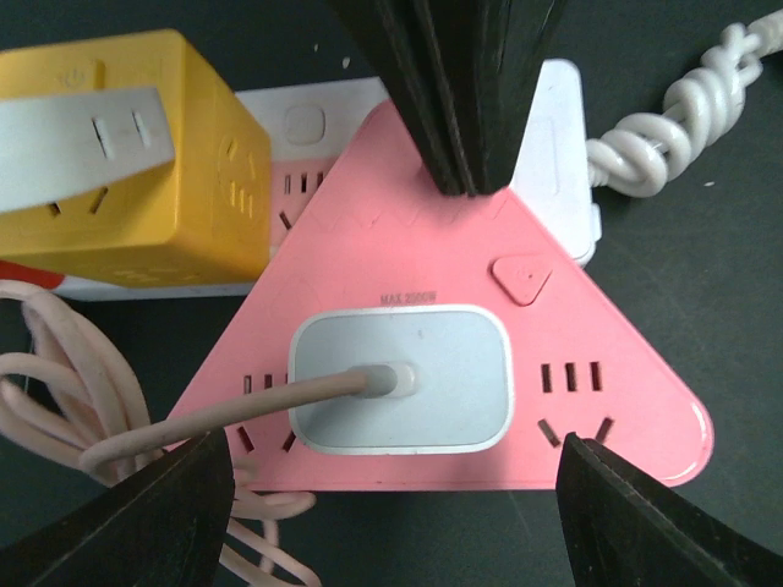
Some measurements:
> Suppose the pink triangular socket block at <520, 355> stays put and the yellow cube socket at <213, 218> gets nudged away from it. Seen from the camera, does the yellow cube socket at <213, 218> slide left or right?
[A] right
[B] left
[B]
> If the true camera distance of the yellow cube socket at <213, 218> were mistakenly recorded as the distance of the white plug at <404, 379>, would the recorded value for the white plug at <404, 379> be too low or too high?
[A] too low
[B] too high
[B]
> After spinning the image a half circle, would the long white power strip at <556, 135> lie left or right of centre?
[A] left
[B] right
[A]
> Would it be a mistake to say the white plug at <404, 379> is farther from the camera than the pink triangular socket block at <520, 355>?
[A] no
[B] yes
[B]
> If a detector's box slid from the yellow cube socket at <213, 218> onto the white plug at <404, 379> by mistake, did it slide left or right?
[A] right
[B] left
[A]
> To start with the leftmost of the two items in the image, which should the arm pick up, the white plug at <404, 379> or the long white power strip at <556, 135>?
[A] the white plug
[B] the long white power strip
[A]
